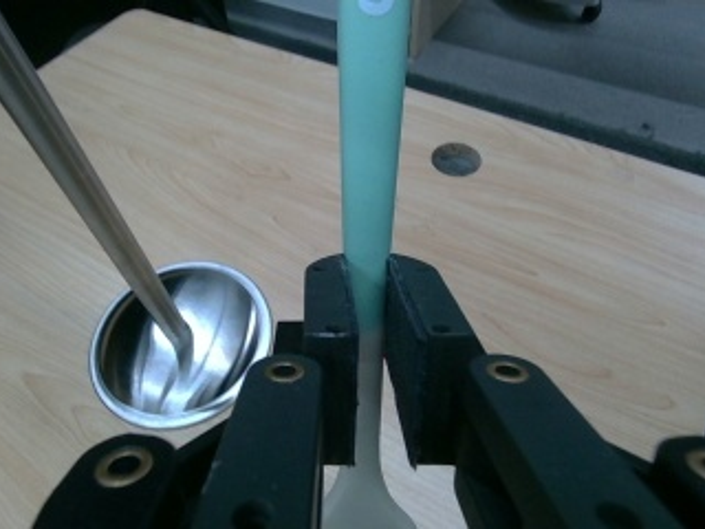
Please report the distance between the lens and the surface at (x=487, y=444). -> Roughly 6.5cm.
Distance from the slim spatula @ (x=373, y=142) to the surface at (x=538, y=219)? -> Around 39.8cm, point to point.
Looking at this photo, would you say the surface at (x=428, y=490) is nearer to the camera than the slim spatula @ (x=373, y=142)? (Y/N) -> N.
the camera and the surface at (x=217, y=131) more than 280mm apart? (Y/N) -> Y.
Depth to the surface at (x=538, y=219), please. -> Somewhere near 44.4cm.
